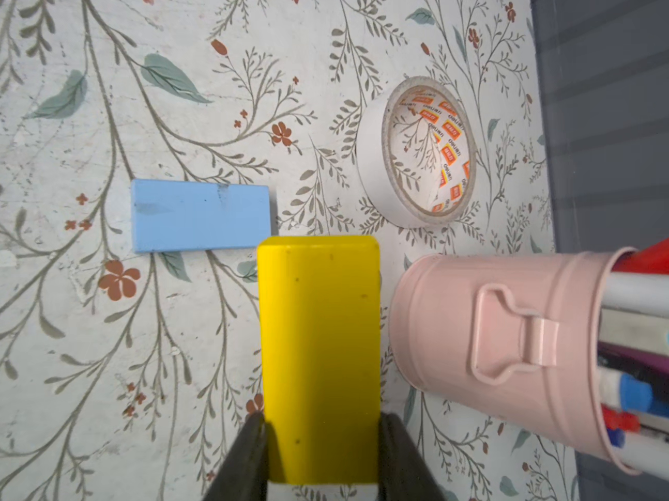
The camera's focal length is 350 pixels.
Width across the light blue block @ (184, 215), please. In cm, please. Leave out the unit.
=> 2.8
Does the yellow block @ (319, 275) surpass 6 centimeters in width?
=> nope
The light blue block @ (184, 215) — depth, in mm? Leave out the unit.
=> 153
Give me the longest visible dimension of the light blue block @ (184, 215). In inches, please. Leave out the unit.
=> 2.4
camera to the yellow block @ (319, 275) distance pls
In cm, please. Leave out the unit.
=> 8.5
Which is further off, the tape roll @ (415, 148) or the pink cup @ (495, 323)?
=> tape roll
